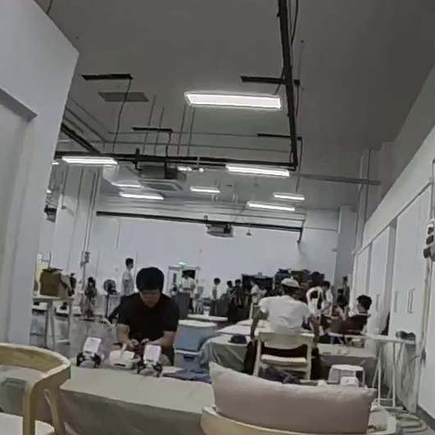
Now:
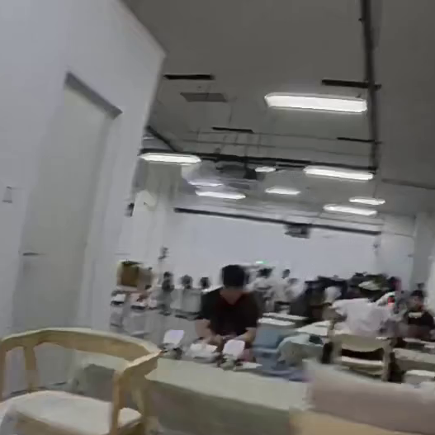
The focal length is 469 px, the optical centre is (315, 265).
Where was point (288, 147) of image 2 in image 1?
[208, 145]
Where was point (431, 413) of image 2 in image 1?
[339, 411]
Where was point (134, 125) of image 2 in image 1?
[48, 129]
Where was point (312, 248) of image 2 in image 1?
[235, 246]
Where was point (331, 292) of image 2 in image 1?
[255, 290]
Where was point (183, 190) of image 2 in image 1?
[105, 192]
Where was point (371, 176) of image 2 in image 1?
[291, 172]
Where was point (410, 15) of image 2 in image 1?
[328, 10]
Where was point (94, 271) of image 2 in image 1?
[12, 281]
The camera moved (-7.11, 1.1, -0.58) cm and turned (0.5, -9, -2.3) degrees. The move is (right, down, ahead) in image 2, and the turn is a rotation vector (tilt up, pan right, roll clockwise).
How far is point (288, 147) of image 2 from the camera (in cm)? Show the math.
In image 1: (208, 145)
Lens distortion: small
With the camera's turn undone = (208, 145) rotated by (-0.5, 9, 2.3) degrees = (288, 149)
Shift in y = 149 − 147 = 2 px, too small to triangulate
Estimated depth ≈ 842.6 cm
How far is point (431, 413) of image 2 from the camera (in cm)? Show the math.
In image 1: (339, 411)
Lens distortion: too large to triangulate
Estimated depth ≈ 108.1 cm
